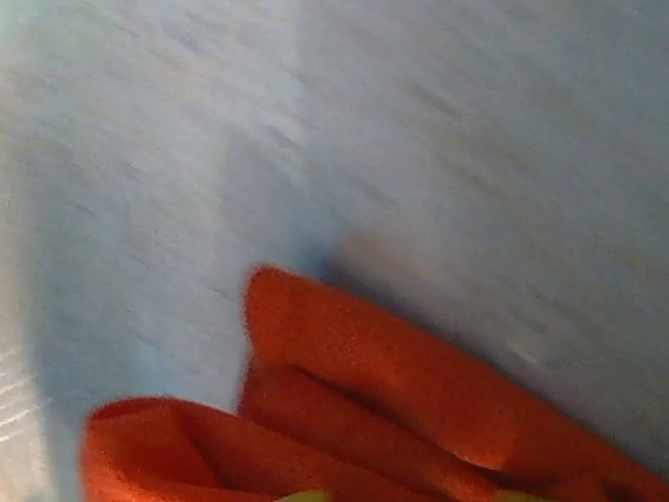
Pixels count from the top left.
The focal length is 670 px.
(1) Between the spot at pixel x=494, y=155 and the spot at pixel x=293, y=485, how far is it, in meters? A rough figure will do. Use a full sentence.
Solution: The real-world distance between the spot at pixel x=293, y=485 and the spot at pixel x=494, y=155 is approximately 0.05 meters.
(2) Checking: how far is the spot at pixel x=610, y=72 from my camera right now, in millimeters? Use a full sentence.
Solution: The z-distance from the camera to the spot at pixel x=610, y=72 is 64 millimeters.
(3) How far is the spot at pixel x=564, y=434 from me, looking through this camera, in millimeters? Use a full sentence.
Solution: The camera sees the spot at pixel x=564, y=434 at a depth of 79 millimeters.
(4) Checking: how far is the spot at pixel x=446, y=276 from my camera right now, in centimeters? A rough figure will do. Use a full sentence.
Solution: From where the picture was taken, the spot at pixel x=446, y=276 is about 9 centimeters away.
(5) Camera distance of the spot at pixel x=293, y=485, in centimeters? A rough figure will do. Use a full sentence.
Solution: The distance between the lens and the spot at pixel x=293, y=485 is 10 centimeters.
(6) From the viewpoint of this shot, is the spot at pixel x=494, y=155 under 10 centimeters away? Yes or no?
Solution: Yes.
